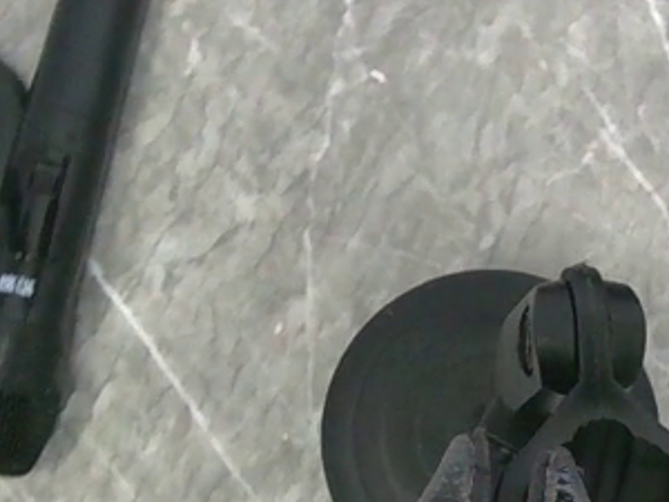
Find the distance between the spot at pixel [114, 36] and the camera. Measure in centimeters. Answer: 46.1 centimeters
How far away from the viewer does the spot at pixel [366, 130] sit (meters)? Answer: 0.468 meters
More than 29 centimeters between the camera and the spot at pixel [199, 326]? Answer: yes
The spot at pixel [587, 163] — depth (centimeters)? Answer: 45.5 centimeters
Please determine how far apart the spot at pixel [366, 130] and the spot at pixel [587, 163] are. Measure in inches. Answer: 4.2 inches
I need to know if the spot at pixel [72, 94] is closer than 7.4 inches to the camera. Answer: no
